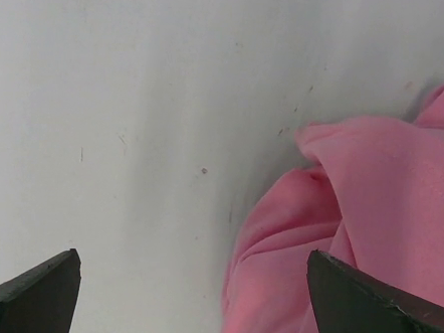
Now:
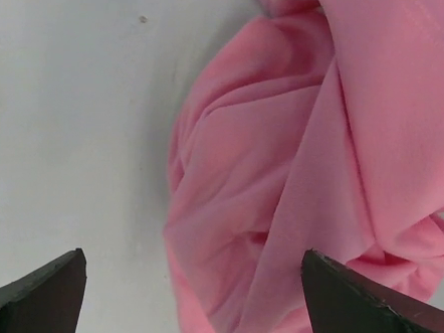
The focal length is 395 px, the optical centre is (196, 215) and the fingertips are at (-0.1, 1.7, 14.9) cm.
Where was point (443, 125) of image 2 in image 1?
out of view
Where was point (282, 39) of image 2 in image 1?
[315, 188]
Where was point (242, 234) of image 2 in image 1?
out of view
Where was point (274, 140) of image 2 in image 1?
[294, 290]
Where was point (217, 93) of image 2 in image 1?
[256, 238]
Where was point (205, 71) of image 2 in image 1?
[249, 217]
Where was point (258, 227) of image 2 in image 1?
out of view
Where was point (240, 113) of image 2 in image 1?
[269, 261]
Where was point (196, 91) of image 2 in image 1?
[241, 234]
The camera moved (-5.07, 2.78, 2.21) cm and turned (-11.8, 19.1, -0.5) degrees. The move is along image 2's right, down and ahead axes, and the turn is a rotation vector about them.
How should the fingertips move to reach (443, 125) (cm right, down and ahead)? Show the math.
In image 1: out of view, so can't triangulate
Depth: about 15.5 cm
Right of the camera = (x - centre x) * depth / focal length = (443 - 196) * 15.5 / 395 = 9.7 cm
Down from the camera = (y - centre y) * depth / focal length = (125 - 215) * 15.5 / 395 = -3.5 cm
From the fingertips = (right, down, depth) - fingertips = (9.7, -3.5, 15.5) - (-0.1, 1.7, 14.9) = (9.8, -5.2, 0.6) cm
Between the fingers? no
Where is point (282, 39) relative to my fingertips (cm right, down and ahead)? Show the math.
In image 1: (315, 188)
Lens distortion: small
Corrected for the turn = (315, 188) rotated by (11.8, -19.1, 0.5) degrees = (182, 107)
Disparity in x = 182 - 282 = -100 px
Pixels from centre = 182 - 196 = -14 px
Depth = (focal length * move right - pixels from centre * move ahead) / disparity = (395 * (-5.07) - (-14) * 2.21) / (-100) = (-2002.65 - (-30.94)) / (-100) = -1971.71 / (-100) = 19.7 cm
Right of the camera = (x - centre x) * depth / focal length = (282 - 196) * 19.7 / 395 = 4.3 cm
Down from the camera = (y - centre y) * depth / focal length = (39 - 215) * 19.7 / 395 = -8.8 cm
From the fingertips = (right, down, depth) - fingertips = (4.3, -8.8, 19.7) - (-0.1, 1.7, 14.9) = (4.4, -10.5, 4.8) cm
Between the fingers? no
